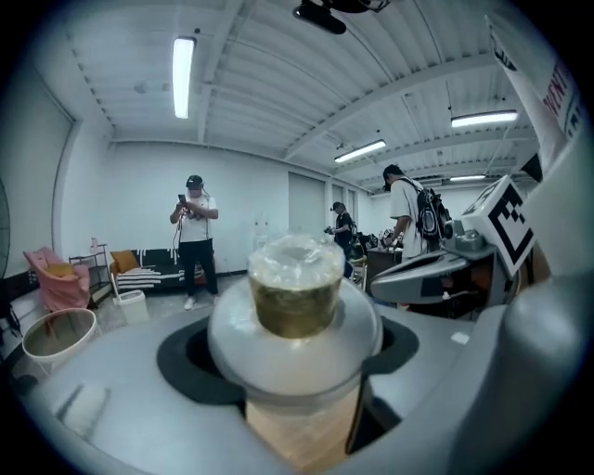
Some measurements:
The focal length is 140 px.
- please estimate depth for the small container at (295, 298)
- Somewhere near 5 cm.
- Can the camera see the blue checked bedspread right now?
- No.
